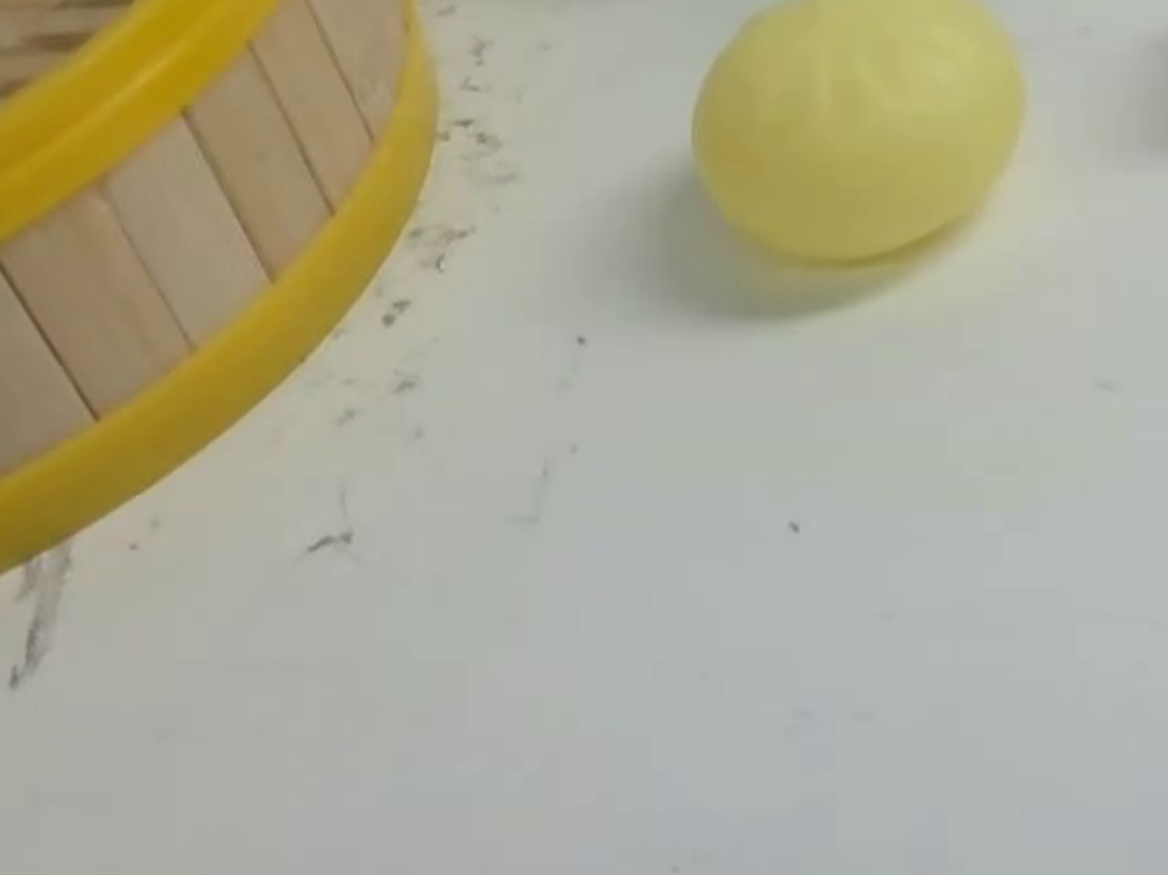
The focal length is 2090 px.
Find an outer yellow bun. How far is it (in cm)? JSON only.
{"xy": [862, 88], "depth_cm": 31.0}
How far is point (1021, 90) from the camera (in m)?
0.329
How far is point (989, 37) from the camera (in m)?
0.323
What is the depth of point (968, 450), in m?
0.299
